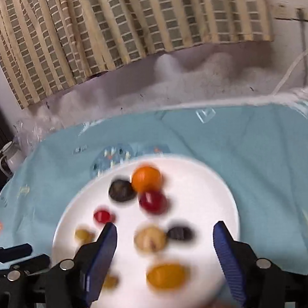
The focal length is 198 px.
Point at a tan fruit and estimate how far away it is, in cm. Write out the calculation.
Position in the image: (150, 239)
Endpoints: (144, 226), (156, 252)
Apparent span = √((156 - 144)² + (252 - 226)²) = 29 px
Physical span ≈ 3.3 cm
Distance from the camera = focal length · physical span / apparent span = 198 · 3.3 / 29 = 22.5 cm
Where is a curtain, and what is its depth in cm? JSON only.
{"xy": [121, 14], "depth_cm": 57.4}
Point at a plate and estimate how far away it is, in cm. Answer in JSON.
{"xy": [201, 197], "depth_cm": 26.0}
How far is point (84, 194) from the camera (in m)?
0.310
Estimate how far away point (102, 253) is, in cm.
9.0
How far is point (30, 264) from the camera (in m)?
0.162
